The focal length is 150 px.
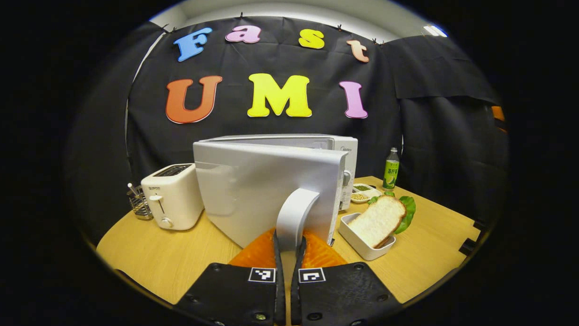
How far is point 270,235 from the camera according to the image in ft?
0.393

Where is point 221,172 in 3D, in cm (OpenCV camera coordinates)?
(-10.1, 1.6, 20.7)

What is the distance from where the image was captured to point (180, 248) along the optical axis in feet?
0.727

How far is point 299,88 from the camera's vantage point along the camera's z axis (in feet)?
2.379

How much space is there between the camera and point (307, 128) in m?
0.761

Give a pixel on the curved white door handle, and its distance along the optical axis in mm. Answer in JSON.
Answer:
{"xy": [292, 214], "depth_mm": 113}

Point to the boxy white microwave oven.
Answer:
(342, 148)

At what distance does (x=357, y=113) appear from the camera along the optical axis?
0.792m

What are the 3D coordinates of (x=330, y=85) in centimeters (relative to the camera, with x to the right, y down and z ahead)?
(23.6, -51.2, 75.4)

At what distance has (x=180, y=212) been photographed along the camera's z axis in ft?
0.893

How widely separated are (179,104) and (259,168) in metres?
0.722

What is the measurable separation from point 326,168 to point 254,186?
89mm

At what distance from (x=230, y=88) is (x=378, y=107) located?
0.892 metres

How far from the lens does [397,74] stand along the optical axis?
74.2 centimetres

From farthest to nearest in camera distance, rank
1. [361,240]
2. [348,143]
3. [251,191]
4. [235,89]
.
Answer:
[235,89], [348,143], [361,240], [251,191]

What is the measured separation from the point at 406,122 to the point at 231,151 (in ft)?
3.695

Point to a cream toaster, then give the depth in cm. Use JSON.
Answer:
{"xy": [172, 195], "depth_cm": 26.0}

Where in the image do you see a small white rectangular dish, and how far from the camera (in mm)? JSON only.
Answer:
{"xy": [364, 244], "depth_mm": 224}

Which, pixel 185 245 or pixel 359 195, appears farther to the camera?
pixel 359 195

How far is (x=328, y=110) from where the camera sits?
0.769 metres

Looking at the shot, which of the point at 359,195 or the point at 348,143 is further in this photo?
the point at 359,195
